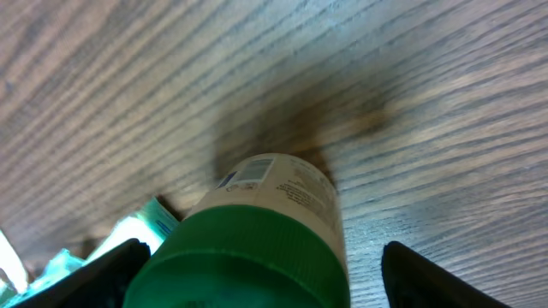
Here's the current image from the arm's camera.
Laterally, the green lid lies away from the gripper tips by 7 mm to the left.
